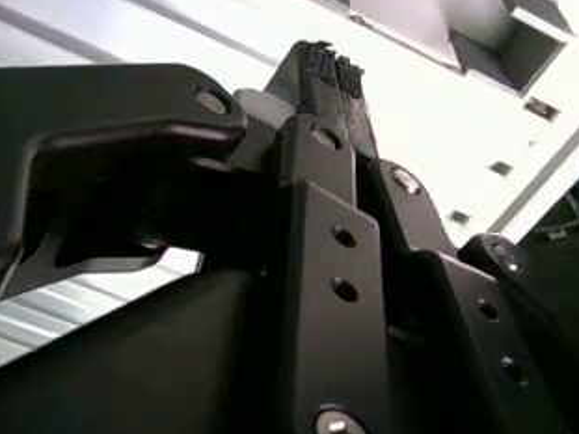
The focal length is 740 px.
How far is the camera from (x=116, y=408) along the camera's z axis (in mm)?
69

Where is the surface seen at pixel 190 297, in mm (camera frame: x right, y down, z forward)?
(-12, 10, 88)

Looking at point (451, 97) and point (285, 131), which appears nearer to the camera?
point (285, 131)

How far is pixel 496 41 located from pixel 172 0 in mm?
158

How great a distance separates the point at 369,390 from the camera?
0.079m

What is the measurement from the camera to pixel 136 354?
7.6cm

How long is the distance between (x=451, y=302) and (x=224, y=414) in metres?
0.041

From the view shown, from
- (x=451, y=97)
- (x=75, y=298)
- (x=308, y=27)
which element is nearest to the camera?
(x=308, y=27)

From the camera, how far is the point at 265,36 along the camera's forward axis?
1.206 ft

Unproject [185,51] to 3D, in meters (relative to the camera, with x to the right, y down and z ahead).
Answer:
(-0.053, -0.083, 0.372)

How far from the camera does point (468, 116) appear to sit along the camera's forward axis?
39.6cm

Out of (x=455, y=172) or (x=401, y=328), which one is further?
(x=455, y=172)

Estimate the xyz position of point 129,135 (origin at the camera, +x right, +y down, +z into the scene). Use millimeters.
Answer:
(-22, -11, 102)

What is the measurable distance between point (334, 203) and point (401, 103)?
0.960 feet

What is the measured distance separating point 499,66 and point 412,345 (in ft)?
0.903

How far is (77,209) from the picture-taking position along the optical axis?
0.104 m

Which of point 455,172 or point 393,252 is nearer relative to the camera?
point 393,252

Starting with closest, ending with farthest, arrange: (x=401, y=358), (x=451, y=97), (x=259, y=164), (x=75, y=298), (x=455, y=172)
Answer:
(x=401, y=358) < (x=259, y=164) < (x=451, y=97) < (x=455, y=172) < (x=75, y=298)

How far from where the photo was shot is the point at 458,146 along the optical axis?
407 millimetres

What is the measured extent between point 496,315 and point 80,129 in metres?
0.064

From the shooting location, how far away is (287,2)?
357 millimetres

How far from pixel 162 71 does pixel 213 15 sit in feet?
0.834

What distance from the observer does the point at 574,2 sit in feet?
1.158
